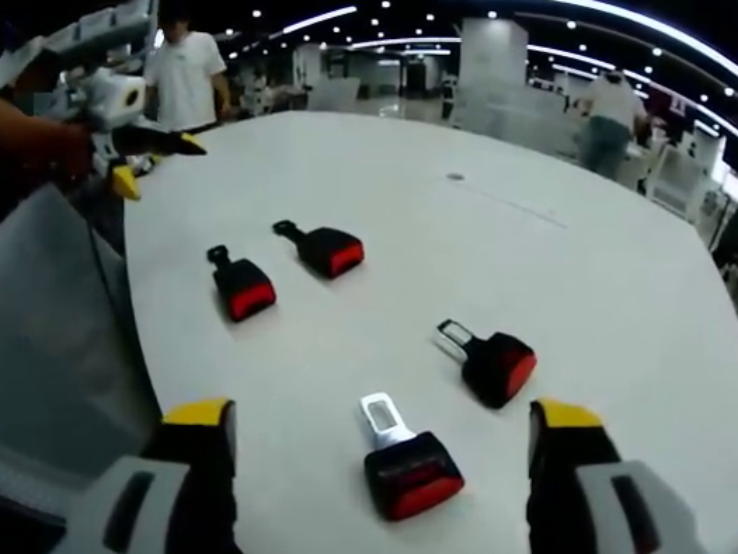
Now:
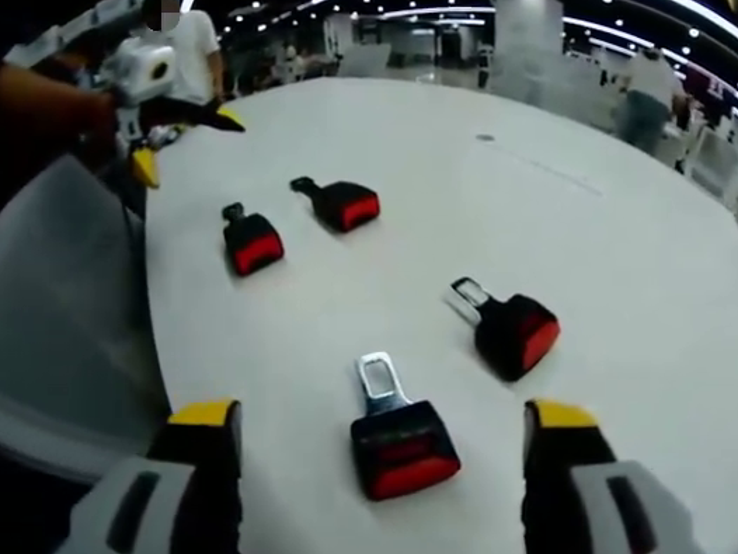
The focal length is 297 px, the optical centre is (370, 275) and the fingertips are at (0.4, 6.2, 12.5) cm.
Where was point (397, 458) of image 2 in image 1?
[411, 482]
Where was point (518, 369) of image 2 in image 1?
[503, 398]
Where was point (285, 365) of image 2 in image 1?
[291, 409]
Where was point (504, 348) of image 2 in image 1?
[489, 380]
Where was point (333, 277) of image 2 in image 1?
[325, 322]
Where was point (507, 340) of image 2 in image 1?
[491, 373]
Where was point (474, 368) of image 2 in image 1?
[464, 399]
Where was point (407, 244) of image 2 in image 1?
[391, 288]
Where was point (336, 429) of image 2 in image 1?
[348, 465]
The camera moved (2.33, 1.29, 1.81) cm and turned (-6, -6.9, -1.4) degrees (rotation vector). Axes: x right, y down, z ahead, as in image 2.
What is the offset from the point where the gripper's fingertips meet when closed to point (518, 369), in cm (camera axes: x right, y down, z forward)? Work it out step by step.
Match in image 1: (503, 398)
Lens distortion: too large to triangulate
Depth by eye ≈ 16.1 cm
Right of the camera ≈ 9.2 cm
Down from the camera ≈ 5.9 cm
From the fingertips = (right, down, depth) − fingertips = (9.2, 5.9, 16.1) − (0.4, 6.2, 12.5) = (8.8, -0.3, 3.6) cm
Between the fingers? no
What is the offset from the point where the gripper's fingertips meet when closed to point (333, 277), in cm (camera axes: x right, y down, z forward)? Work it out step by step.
Match in image 1: (325, 322)
Lens distortion: small
Without the rotation = (325, 322) rotated by (6, 6.9, 1.4) degrees = (361, 290)
Parallax in x = 361 − 333 = 28 px
Pixels from centre = 361 − 370 = -9 px
Depth = (focal length × move right − pixels from centre × move ahead) / parallax = (297 × 2.33 − (-9) × 1.81) / 28 = (692.01 − (-16.29)) / 28 = 708.3 / 28 = 25.3 cm
Right of the camera = (x − centre x) × depth / focal length = (333 − 370) × 25.3 / 297 = -3.2 cm
Down from the camera = (y − centre y) × depth / focal length = (277 − 275) × 25.3 / 297 = 0.2 cm
From the fingertips = (right, down, depth) − fingertips = (-3.2, 0.2, 25.3) − (0.4, 6.2, 12.5) = (-3.6, -6.0, 12.8) cm
Between the fingers? no
